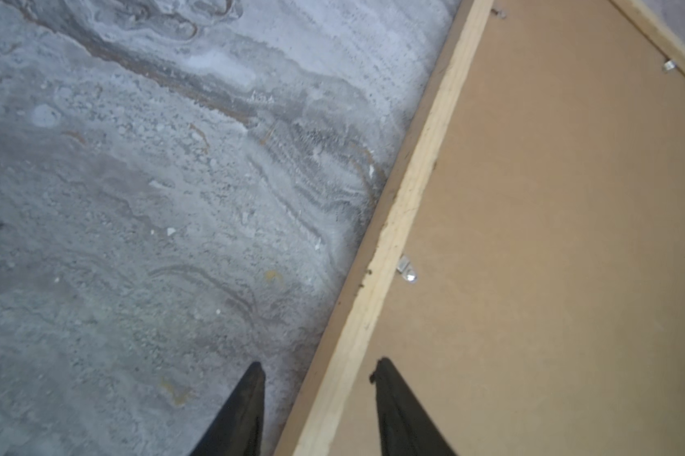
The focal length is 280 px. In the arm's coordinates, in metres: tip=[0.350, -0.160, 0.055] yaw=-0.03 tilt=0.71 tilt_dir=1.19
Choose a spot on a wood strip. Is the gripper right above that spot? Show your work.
Wood strip: pixel (312, 422)
Spot straight below the gripper: (290, 346)
Offset right in the image: about 0.007 m
Offset up in the image: about -0.025 m
Image right, in the arm's axes = (cos(yaw), sin(yaw)) = (cos(-0.03), sin(-0.03)) = (1.000, -0.030)
Image up, in the arm's axes = (-sin(yaw), cos(yaw)) = (0.030, 1.000)
Move = offset right * image right + offset up * image up = 0.007 * (1.000, -0.030) + (-0.025) * (0.030, 1.000) = (0.006, -0.025) m
Target = tip + move = (0.350, -0.160) + (0.006, -0.025) = (0.356, -0.185) m
Length of the move = sqrt(0.006^2 + (-0.025)^2) = 0.026 m
Lined up (within 0.02 m)? 0.026 >= 0.02, so no
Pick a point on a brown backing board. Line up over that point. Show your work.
Brown backing board: pixel (546, 339)
Spot straight below the gripper: (290, 346)
Offset right in the image: about 0.160 m
Offset up in the image: about -0.005 m (as if seen from straight overhead; perspective puts the point's pixel above the landing spot)
Image right, in the arm's axes = (cos(yaw), sin(yaw)) = (cos(-0.03), sin(-0.03)) = (1.000, -0.030)
Image up, in the arm's axes = (-sin(yaw), cos(yaw)) = (0.030, 1.000)
Move = offset right * image right + offset up * image up = 0.160 * (1.000, -0.030) + (-0.005) * (0.030, 1.000) = (0.160, -0.010) m
Target = tip + move = (0.350, -0.160) + (0.160, -0.010) = (0.510, -0.170) m
Length of the move = sqrt(0.160^2 + (-0.010)^2) = 0.160 m
Lined up already (within 0.02 m)? 0.160 >= 0.02, so no
